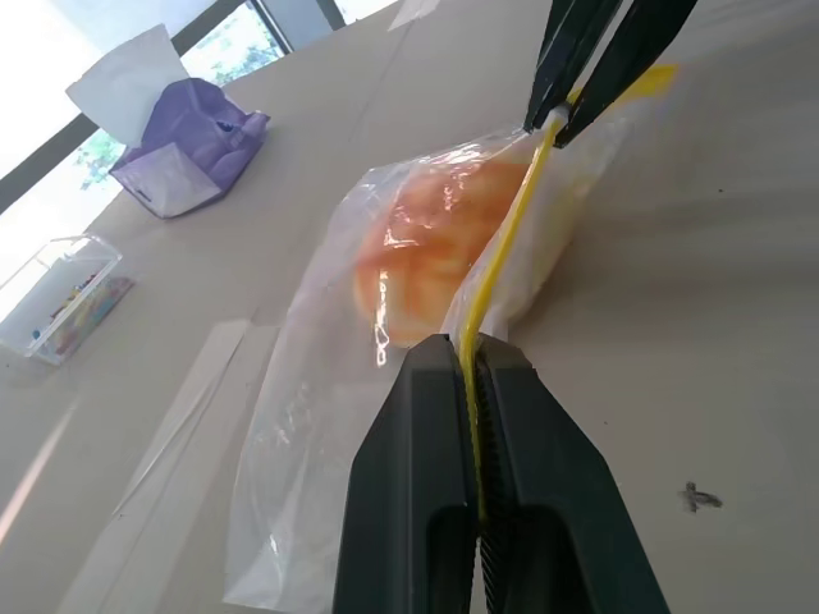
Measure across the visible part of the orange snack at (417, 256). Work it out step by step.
Actual size ≈ 7.6 cm
Edge pixels: (378, 325), (473, 162)
Apparent size = √((473 - 378)² + (325 - 162)²) = 189 px
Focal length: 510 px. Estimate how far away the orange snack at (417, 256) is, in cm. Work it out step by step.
Depth = focal length × actual size / apparent size = 510 × 7.6 / 189 = 20.5 cm
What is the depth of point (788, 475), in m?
0.11
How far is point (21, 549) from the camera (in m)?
0.24
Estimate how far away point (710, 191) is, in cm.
17.4
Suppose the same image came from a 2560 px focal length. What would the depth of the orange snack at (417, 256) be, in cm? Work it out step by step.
Depth = focal length × actual size / apparent size = 2560 × 7.6 / 189 = 102.9 cm
